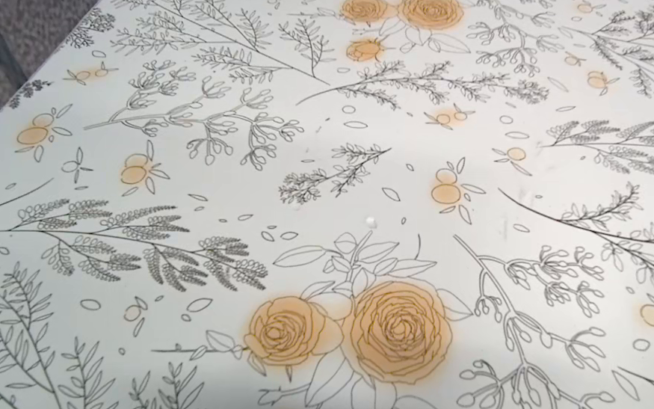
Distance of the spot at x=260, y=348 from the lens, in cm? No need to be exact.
about 18 cm

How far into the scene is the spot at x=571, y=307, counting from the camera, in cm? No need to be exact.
about 18 cm

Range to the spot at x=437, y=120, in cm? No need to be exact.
about 25 cm

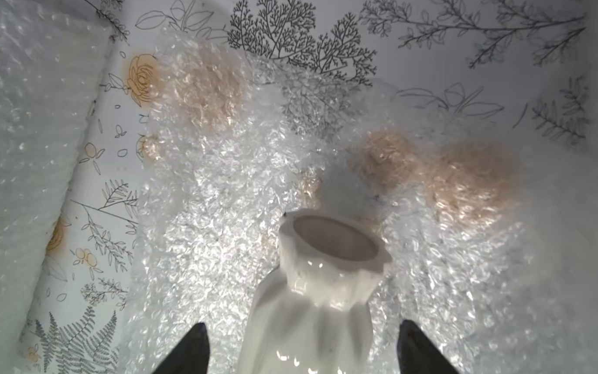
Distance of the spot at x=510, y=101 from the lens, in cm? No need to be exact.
about 13 cm

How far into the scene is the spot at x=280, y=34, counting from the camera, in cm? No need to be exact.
about 15 cm

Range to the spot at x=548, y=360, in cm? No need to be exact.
about 15 cm

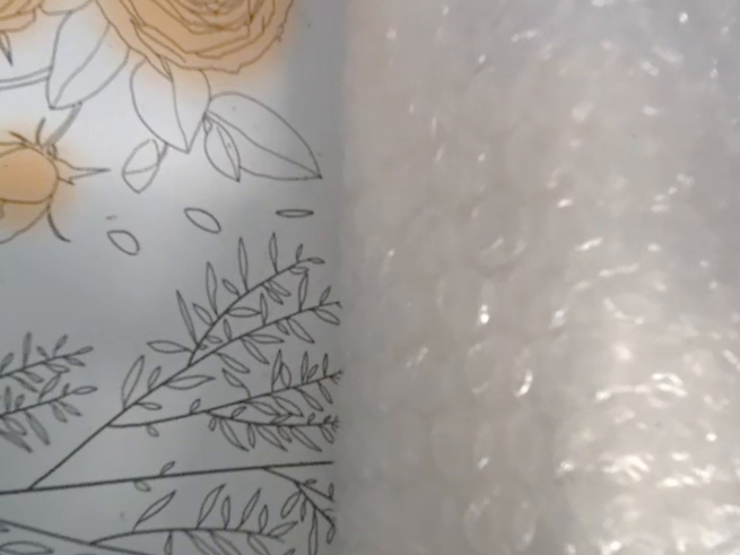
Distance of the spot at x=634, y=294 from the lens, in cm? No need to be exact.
about 11 cm

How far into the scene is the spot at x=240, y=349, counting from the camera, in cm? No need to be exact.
about 15 cm

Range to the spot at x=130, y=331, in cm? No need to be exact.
about 14 cm

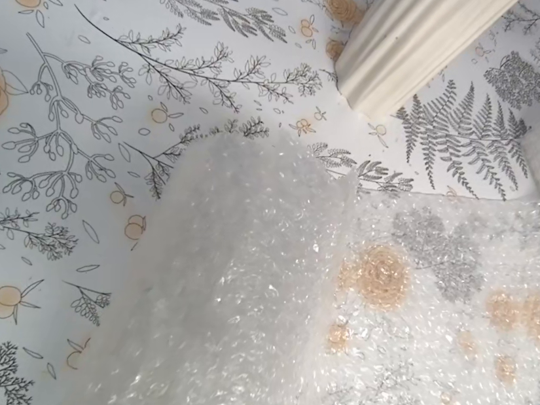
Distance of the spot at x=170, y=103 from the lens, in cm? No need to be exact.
about 28 cm

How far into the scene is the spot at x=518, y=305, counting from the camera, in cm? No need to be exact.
about 33 cm

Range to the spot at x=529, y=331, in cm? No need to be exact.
about 32 cm

